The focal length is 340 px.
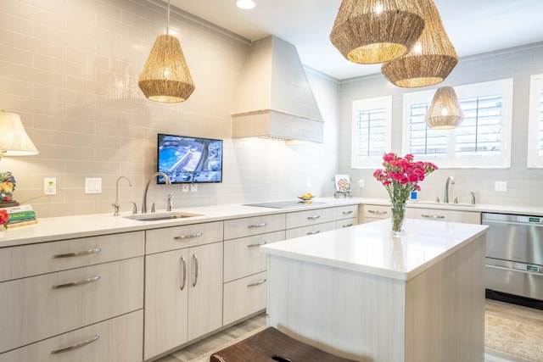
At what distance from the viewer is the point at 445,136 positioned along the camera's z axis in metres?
4.37

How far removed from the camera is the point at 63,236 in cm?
180

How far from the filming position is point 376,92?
16.5 ft

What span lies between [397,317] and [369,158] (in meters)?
4.09

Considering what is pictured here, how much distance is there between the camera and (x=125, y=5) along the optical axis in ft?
9.06

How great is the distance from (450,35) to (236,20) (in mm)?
2265

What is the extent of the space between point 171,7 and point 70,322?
2.65 m

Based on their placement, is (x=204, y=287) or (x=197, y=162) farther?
(x=197, y=162)

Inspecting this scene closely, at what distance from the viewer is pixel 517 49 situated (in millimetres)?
3912

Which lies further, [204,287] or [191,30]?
[191,30]

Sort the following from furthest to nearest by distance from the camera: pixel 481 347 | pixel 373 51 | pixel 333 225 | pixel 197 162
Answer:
pixel 333 225, pixel 197 162, pixel 481 347, pixel 373 51

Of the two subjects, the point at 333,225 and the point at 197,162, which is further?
the point at 333,225

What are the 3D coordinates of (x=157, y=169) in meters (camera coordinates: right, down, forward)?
(-0.98, -0.09, 2.92)

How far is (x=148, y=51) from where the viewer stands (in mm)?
2928

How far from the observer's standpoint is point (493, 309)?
3.34 m

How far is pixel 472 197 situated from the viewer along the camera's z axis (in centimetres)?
407

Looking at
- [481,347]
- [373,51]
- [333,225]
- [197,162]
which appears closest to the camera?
[373,51]

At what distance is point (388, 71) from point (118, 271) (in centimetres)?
200

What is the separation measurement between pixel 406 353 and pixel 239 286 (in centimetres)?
179

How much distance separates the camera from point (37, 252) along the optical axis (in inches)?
67.7

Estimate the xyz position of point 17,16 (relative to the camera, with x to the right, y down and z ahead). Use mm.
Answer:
(-1645, -1066, 2209)

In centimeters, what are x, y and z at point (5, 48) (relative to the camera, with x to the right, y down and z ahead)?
(-168, -84, 216)

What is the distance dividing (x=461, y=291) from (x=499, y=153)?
2815 mm
